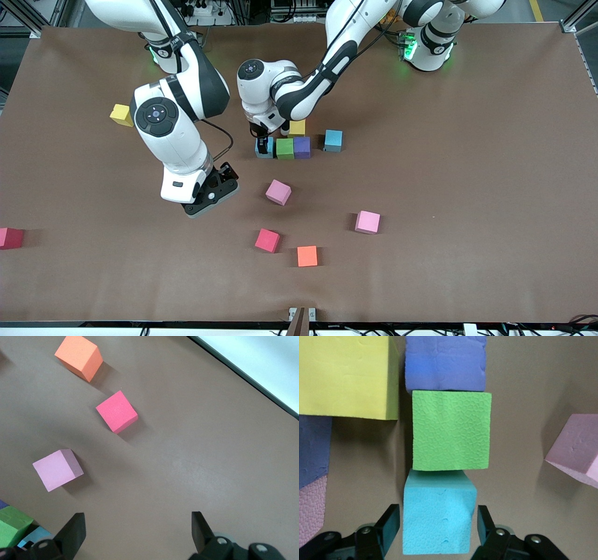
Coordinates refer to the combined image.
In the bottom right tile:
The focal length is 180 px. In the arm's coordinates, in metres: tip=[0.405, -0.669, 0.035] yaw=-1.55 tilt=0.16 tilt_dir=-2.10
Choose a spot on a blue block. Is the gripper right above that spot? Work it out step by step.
Blue block: pixel (439, 511)
Spot straight below the gripper: (438, 518)
Error right in the image ≈ -0.001 m
Error up in the image ≈ 0.021 m
Image right, in the arm's axes = (cos(yaw), sin(yaw)) = (cos(-1.55), sin(-1.55)) = (0.021, -1.000)
Image up, in the arm's axes = (-sin(yaw), cos(yaw)) = (1.000, 0.021)
Move = error right × image right + error up × image up = -0.001 × (0.021, -1.000) + 0.021 × (1.000, 0.021) = (0.021, 0.001) m
New position = tip + move = (0.405, -0.669) + (0.021, 0.001) = (0.426, -0.668) m
Distance to move = √(0.021² + 0.001²) = 0.021 m
Lined up (within 0.02 m)? 0.021 ≥ 0.02, so no
